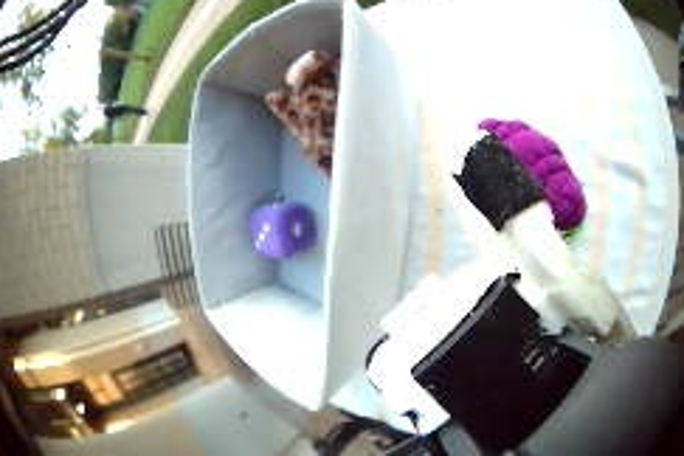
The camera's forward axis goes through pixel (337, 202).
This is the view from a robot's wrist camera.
(1) where is the brown plush toy relative to the camera? answer as x, y, z in mm, using x right, y up, z backward.
Solution: (-28, 82, -170)
(2) Can you work out the 3D position of the purple ball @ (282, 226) relative to the camera? Please use x right, y up, z backward and give the numbers in mm.
Solution: (-72, -30, -269)
